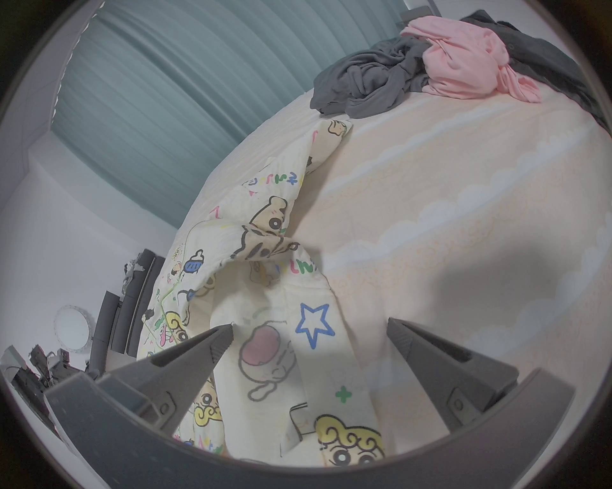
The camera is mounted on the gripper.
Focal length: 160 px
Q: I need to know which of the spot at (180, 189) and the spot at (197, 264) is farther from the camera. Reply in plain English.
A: Checking the spot at (180, 189) against the spot at (197, 264), the farther from the camera turns out to be the spot at (180, 189).
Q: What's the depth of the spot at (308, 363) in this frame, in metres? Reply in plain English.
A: In camera coordinates, the spot at (308, 363) has a depth of 0.079 metres.
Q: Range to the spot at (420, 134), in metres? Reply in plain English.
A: The distance between the lens and the spot at (420, 134) is 0.114 metres.
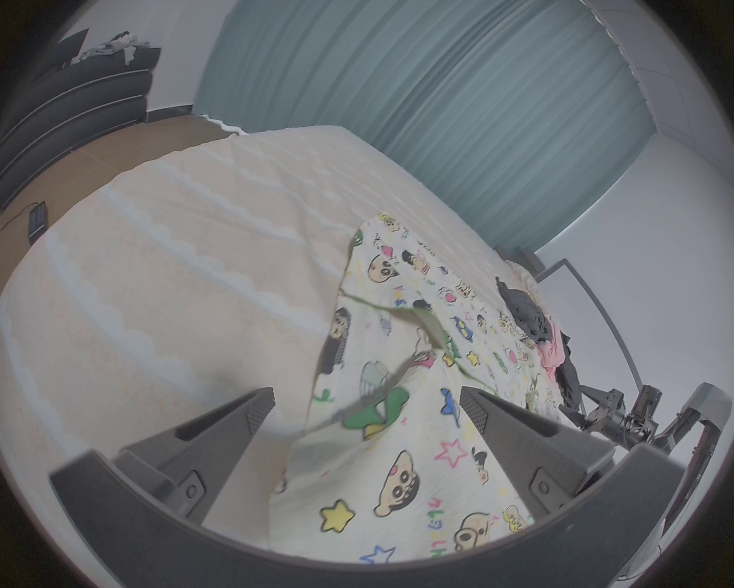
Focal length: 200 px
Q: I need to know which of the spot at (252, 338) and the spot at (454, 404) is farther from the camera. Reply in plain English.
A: Checking the spot at (252, 338) against the spot at (454, 404), the farther from the camera turns out to be the spot at (454, 404).
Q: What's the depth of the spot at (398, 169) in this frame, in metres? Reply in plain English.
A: In camera coordinates, the spot at (398, 169) has a depth of 0.892 metres.
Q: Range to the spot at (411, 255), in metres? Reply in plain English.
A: The distance between the lens and the spot at (411, 255) is 0.320 metres.
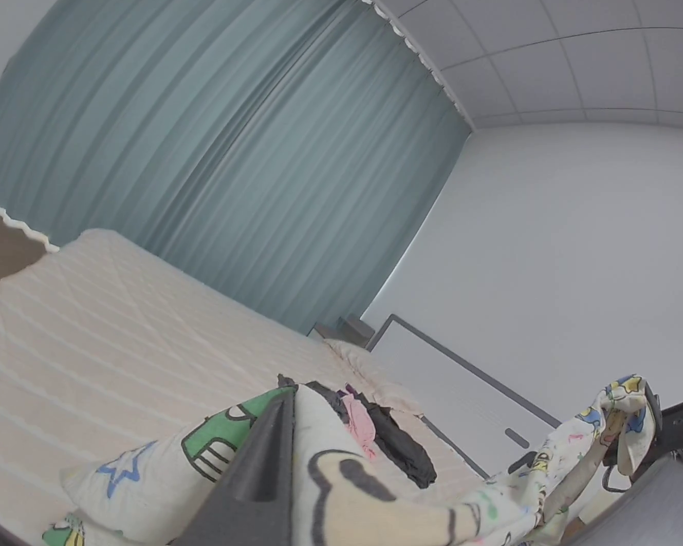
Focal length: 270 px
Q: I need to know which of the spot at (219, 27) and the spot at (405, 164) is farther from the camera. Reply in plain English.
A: Checking the spot at (219, 27) against the spot at (405, 164), the farther from the camera turns out to be the spot at (405, 164).
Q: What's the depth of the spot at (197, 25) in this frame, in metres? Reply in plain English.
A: In camera coordinates, the spot at (197, 25) has a depth of 1.099 metres.
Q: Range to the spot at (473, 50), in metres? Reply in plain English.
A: The distance between the lens and the spot at (473, 50) is 1.637 metres.
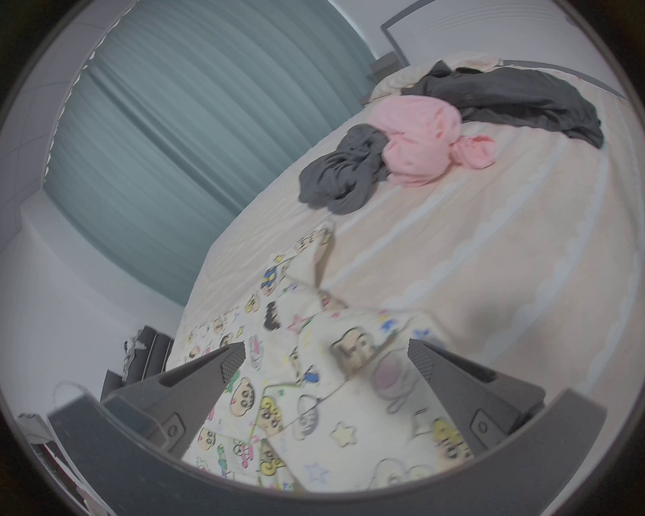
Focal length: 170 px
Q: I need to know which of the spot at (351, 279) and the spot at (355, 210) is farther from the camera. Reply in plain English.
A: Checking the spot at (351, 279) against the spot at (355, 210), the farther from the camera turns out to be the spot at (355, 210).
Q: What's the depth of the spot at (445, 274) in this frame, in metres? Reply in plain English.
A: In camera coordinates, the spot at (445, 274) has a depth of 0.136 metres.
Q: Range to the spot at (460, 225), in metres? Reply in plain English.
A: The distance between the lens and the spot at (460, 225) is 0.148 metres.
